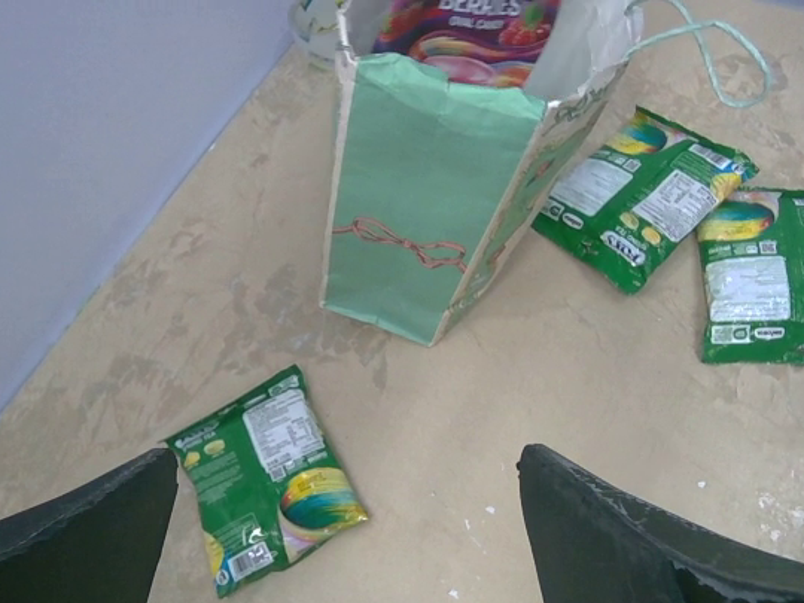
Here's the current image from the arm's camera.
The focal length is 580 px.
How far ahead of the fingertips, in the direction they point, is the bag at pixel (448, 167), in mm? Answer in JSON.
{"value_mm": 249}
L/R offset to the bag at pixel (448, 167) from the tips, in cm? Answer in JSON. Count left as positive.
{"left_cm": -5.4}
